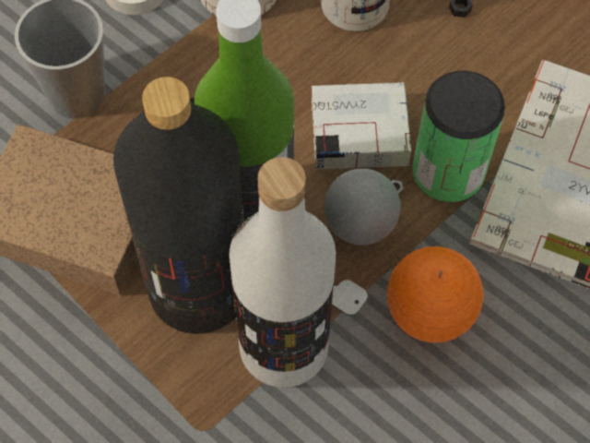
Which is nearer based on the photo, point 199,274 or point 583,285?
point 199,274

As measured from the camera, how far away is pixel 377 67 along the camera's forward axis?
1.155 metres

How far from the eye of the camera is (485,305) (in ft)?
3.443

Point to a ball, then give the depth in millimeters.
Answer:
(361,207), 1020 millimeters

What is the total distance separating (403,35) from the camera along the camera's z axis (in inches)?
46.13

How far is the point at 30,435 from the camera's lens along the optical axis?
0.997 metres

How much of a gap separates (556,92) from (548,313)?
0.218m

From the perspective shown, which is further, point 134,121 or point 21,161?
point 21,161

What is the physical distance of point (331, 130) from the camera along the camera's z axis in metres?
1.092

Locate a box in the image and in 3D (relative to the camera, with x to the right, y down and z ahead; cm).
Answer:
[360,125], at (6.0, -8.6, 109.4)

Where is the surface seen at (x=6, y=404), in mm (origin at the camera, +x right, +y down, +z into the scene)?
(-240, 152, 1009)

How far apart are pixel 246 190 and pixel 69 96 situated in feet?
0.709

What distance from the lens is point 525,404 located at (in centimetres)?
101.0

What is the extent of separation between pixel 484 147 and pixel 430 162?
0.054 m

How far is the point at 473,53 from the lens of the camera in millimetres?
1163

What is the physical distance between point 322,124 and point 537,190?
0.665 feet

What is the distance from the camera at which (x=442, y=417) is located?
1.005m

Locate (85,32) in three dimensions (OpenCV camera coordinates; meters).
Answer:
(-0.190, -0.171, 1.097)

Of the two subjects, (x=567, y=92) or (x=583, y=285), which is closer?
(x=583, y=285)
